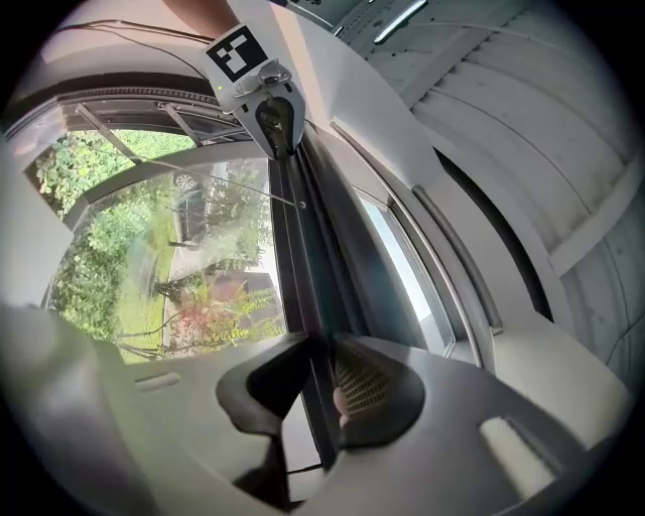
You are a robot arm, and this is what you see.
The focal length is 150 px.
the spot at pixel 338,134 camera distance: 376 millimetres
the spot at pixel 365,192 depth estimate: 646 millimetres
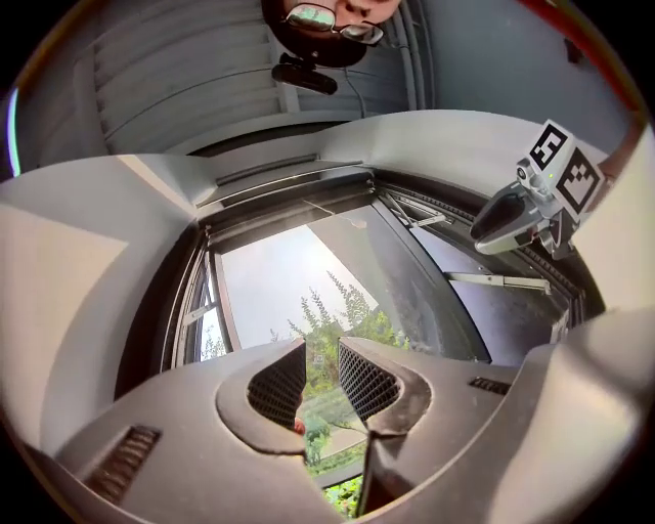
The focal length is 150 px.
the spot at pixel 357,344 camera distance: 88 millimetres
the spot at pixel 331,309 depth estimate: 422 millimetres
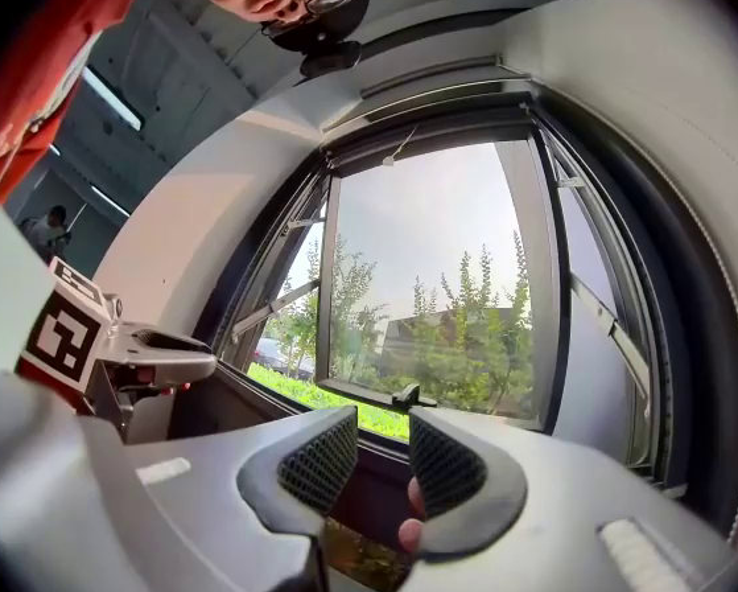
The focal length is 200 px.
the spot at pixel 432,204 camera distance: 528 millimetres
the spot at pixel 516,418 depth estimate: 359 millimetres
